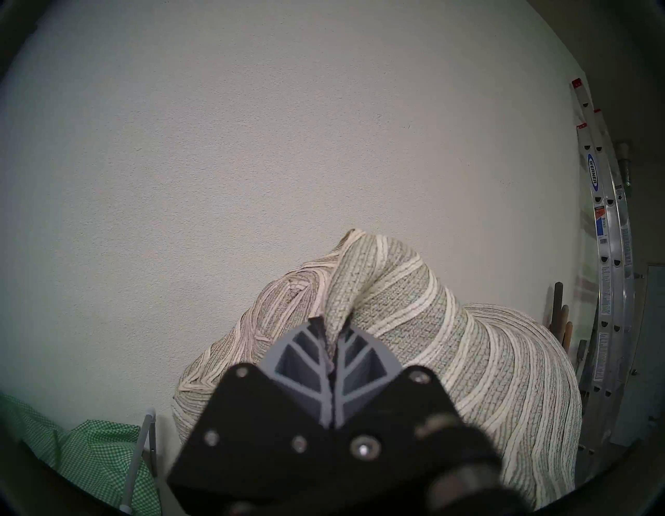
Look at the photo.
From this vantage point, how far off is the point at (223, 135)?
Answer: 48.5 centimeters
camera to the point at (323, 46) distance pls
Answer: 55.8 centimeters
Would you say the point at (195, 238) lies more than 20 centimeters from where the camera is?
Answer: yes
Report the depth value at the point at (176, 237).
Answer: 45.8 centimeters
